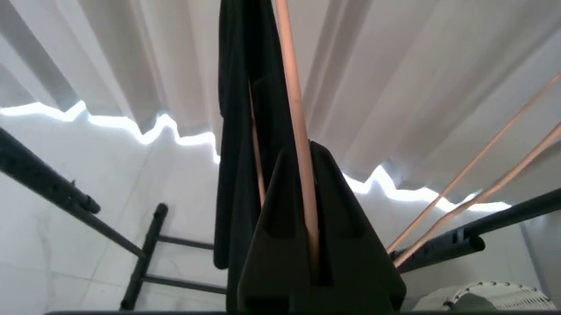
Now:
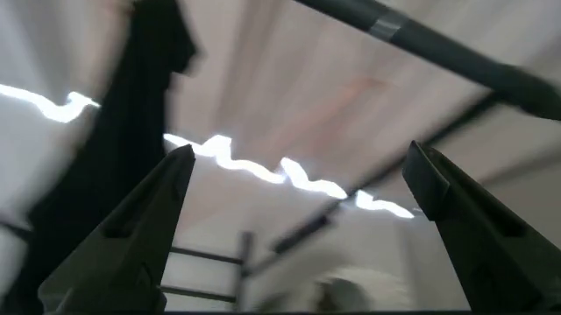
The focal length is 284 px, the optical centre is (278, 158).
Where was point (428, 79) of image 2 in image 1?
out of view
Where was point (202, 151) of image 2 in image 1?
hidden
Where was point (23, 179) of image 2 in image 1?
[130, 198]
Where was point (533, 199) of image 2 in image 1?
out of view
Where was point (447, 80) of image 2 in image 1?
out of view
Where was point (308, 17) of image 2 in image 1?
out of view
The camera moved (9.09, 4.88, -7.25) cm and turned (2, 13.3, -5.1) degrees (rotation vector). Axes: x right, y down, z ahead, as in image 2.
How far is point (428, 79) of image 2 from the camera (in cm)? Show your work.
In image 1: out of view, so can't triangulate
Estimated depth ≈ 75.1 cm
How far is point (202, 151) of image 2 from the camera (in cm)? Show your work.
In image 1: hidden, so can't triangulate
Estimated depth ≈ 114.9 cm
